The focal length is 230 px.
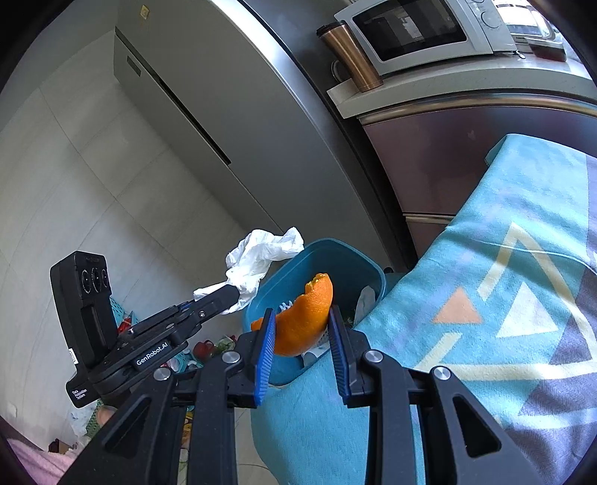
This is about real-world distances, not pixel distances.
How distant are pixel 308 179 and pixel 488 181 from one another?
0.521 m

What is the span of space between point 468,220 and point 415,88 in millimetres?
350

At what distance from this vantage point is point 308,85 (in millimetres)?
426

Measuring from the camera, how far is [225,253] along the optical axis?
4.386 ft

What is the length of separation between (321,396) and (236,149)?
2.536 feet

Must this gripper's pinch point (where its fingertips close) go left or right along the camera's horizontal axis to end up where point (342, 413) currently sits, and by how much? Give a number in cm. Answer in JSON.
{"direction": "right", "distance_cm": 2.7}

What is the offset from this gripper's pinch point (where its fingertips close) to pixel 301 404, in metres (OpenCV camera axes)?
(0.000, 0.072, 0.017)

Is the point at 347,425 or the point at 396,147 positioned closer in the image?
the point at 347,425

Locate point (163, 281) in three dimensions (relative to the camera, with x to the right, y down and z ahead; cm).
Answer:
(-77.1, 13.1, 112.1)

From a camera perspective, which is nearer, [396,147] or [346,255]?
[346,255]

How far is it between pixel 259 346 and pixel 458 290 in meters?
0.138

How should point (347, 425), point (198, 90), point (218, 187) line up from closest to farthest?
1. point (347, 425)
2. point (198, 90)
3. point (218, 187)

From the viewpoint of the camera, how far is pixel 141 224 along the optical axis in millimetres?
1006

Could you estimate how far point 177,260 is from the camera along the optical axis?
3.818 ft

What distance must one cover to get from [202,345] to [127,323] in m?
0.514

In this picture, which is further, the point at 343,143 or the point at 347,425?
the point at 343,143

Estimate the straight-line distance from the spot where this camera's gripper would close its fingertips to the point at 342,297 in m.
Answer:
0.304

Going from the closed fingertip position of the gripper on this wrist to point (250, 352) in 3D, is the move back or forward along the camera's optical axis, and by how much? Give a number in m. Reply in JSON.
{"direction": "back", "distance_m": 0.045}

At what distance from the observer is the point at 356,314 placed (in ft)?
1.176

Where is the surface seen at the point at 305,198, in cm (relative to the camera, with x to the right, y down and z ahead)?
(1.8, -19.4, 72.2)

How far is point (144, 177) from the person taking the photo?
970 millimetres

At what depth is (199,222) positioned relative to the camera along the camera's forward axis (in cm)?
121.0

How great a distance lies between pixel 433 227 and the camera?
1.935 ft

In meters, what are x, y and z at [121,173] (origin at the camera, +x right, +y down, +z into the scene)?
(-0.953, -0.456, 0.884)

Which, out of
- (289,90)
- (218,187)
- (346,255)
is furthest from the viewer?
(218,187)

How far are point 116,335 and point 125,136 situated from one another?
1280mm

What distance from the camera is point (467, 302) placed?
0.124 m
